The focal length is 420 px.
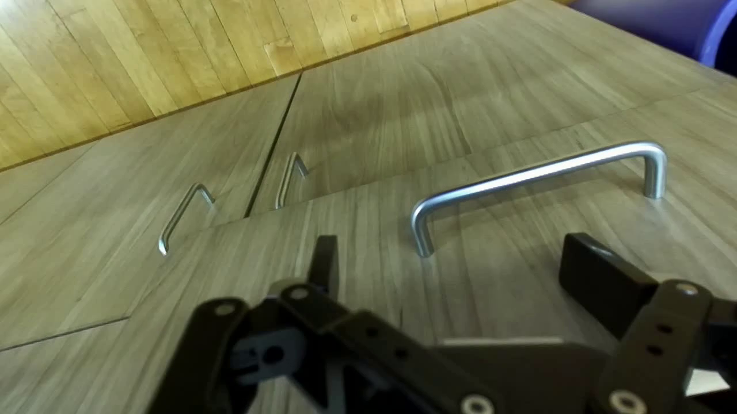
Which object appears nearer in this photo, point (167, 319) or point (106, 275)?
point (167, 319)

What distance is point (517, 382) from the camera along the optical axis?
0.083 metres

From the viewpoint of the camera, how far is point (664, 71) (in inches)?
15.18

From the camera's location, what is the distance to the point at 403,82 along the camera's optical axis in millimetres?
581

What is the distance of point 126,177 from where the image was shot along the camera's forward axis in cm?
61.4

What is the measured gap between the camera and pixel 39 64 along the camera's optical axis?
0.854 metres

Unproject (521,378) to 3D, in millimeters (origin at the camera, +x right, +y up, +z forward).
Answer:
(30, -35, 84)

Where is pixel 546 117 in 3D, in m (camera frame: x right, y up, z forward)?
(0.158, 0.077, 0.382)

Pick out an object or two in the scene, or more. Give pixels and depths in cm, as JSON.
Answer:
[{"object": "silver bar handle", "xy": [541, 175], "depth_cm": 21.5}]

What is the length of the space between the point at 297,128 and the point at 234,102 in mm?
267

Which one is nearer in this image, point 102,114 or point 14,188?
point 14,188

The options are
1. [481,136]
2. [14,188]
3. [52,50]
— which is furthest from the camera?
[52,50]

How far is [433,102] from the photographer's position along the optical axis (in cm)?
49.3

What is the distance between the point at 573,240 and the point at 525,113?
277 millimetres

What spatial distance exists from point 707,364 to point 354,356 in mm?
91

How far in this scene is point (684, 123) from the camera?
0.276 meters

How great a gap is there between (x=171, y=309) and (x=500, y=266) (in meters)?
0.221

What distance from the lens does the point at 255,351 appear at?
0.340ft
